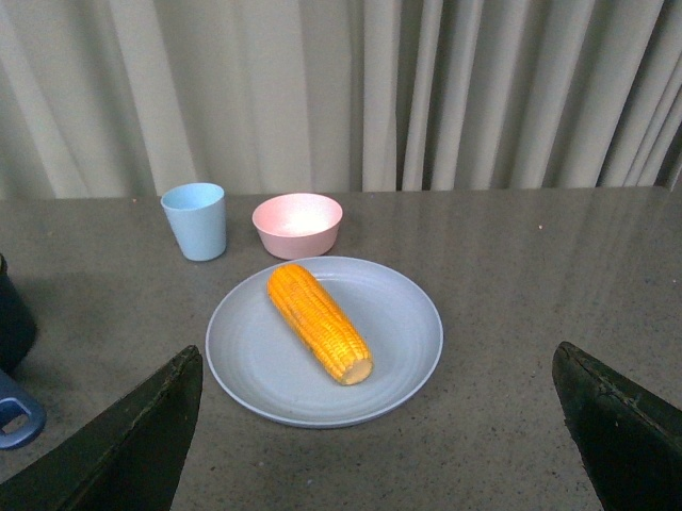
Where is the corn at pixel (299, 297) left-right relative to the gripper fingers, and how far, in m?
My estimate is 0.049 m left.
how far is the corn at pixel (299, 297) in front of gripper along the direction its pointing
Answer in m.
Estimated 0.262 m.
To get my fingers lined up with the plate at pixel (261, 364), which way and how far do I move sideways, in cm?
From here, 8.3 cm left.
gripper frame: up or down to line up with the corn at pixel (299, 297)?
Go down.
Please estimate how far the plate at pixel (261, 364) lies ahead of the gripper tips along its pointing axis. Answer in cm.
Approximately 21.8 cm.
